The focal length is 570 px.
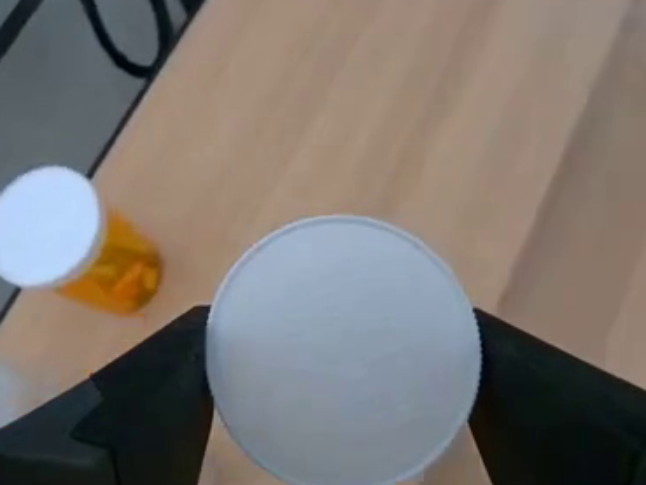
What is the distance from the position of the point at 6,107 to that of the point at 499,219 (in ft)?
4.91

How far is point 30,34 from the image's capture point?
1.46m

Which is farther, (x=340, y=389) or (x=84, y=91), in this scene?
(x=84, y=91)

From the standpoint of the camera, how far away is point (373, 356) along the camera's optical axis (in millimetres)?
88

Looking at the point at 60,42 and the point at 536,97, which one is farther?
the point at 60,42

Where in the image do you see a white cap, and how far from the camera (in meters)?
(342, 351), 0.088 meters

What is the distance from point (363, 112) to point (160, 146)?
0.10 m

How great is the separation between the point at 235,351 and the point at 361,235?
2.7cm

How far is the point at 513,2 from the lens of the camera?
267 mm

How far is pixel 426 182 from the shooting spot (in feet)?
0.81

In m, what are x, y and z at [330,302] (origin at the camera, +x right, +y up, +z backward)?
(0.001, -0.009, -0.090)

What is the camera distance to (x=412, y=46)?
267 mm

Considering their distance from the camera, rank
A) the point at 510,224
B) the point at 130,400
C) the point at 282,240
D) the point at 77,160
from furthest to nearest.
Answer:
the point at 77,160 → the point at 510,224 → the point at 282,240 → the point at 130,400

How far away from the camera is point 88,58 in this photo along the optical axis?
4.609 ft

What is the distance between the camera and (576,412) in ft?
0.24

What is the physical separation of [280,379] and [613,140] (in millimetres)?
261

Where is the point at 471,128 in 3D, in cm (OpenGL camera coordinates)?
(6.4, 5.0, -25.1)

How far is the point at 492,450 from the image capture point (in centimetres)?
9.5
